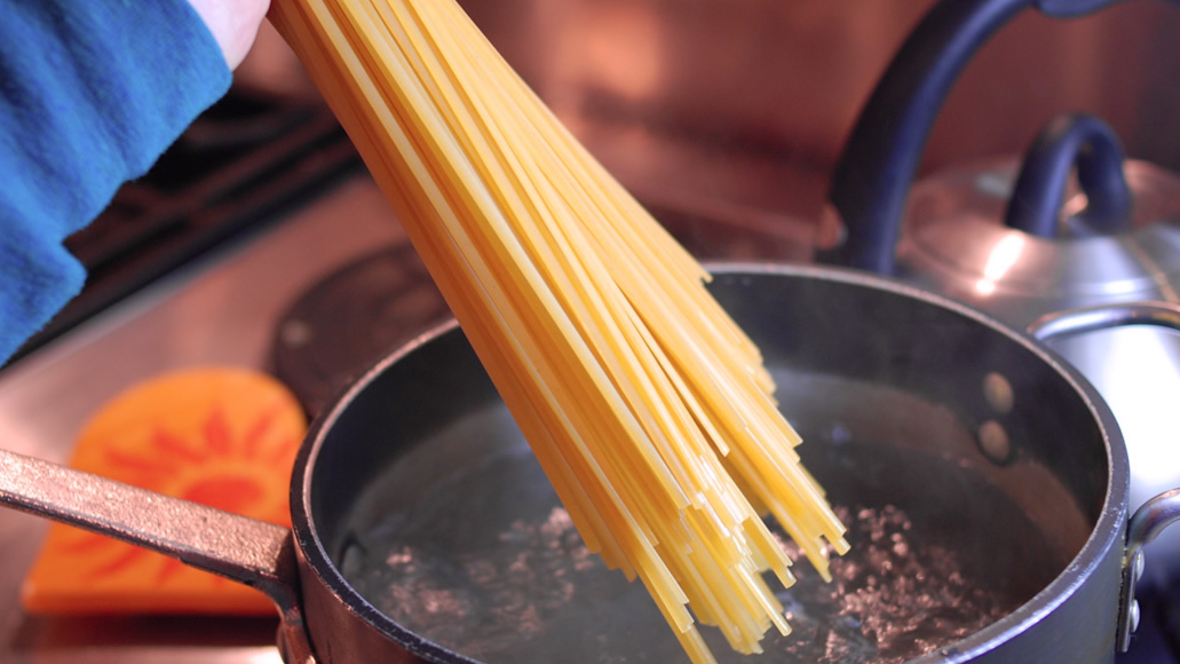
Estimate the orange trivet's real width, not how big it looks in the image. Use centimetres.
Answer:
Best guess: 14.0cm.
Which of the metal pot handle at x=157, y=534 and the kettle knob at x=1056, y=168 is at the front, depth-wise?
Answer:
It's the metal pot handle.
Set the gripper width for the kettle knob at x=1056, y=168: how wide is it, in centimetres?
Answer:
It measures about 4.8cm.
